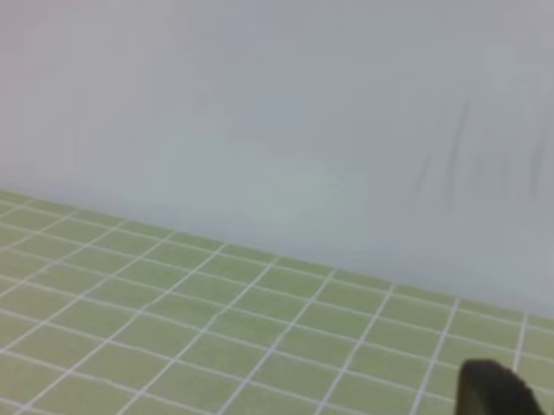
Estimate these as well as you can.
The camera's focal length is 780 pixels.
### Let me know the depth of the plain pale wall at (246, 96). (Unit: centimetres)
60.1

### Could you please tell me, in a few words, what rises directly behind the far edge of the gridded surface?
A plain pale wall

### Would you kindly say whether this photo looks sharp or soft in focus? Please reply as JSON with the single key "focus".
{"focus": "soft"}

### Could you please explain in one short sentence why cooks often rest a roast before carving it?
Resting helps the meat keep more of its juices when it is cut.

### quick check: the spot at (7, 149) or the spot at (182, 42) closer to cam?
spot at (182, 42)

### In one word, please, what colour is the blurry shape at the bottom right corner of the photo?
Black

